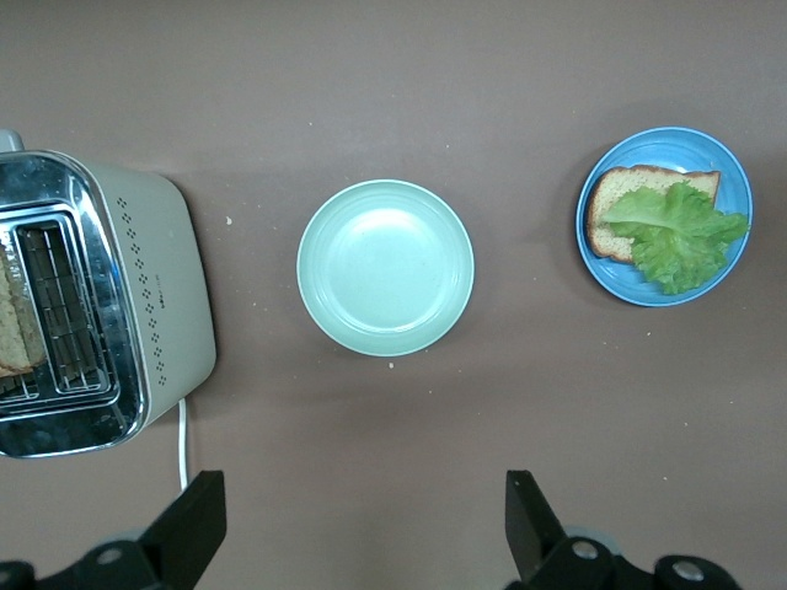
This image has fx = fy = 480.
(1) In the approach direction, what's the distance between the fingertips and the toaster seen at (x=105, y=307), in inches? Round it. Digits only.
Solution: 9
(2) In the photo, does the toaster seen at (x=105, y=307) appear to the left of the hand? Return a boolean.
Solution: True
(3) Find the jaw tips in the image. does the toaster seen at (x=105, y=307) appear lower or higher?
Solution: Higher
